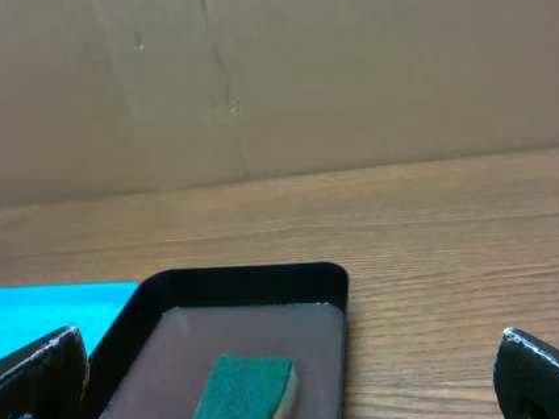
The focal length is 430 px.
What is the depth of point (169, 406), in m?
0.303
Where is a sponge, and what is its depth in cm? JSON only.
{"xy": [246, 403], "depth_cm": 26.2}
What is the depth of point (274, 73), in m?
0.574
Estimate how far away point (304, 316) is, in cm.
36.2
